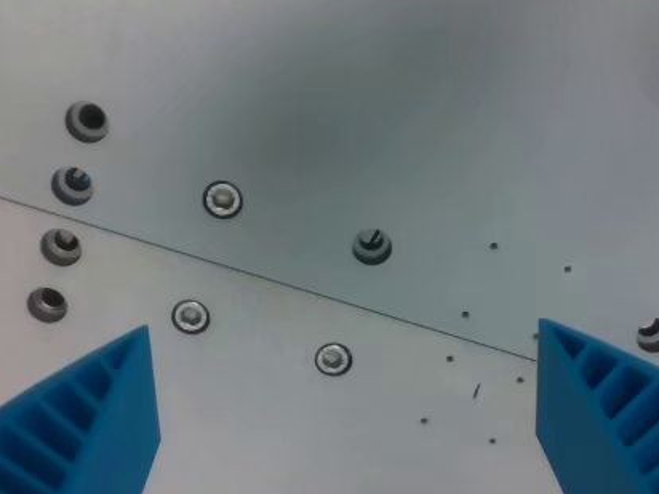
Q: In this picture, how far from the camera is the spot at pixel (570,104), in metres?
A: 0.414 m
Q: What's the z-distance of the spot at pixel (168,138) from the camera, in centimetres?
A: 41.9 cm
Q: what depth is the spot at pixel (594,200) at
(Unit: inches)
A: 16.9 in
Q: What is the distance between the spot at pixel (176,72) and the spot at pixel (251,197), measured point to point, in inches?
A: 2.4 in
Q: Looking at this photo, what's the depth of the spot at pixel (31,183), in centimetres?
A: 42.6 cm
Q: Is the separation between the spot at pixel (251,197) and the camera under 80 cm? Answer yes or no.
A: Yes
